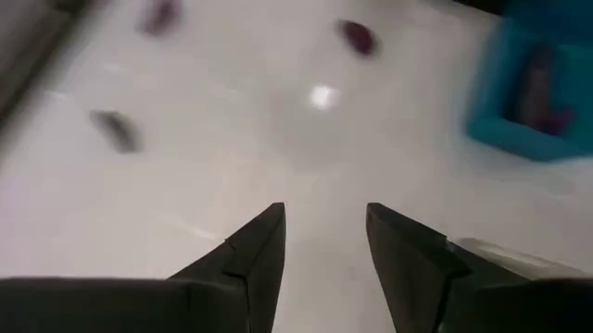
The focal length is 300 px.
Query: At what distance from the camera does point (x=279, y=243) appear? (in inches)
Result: 3.5 in.
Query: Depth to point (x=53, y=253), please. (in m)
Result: 0.325 m.
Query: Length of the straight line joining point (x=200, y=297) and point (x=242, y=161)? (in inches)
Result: 12.6 in.
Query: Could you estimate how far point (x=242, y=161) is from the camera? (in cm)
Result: 35.2 cm.
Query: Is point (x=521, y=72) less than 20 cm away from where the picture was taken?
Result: No.
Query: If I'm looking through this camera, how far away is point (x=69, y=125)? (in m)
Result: 0.363 m.
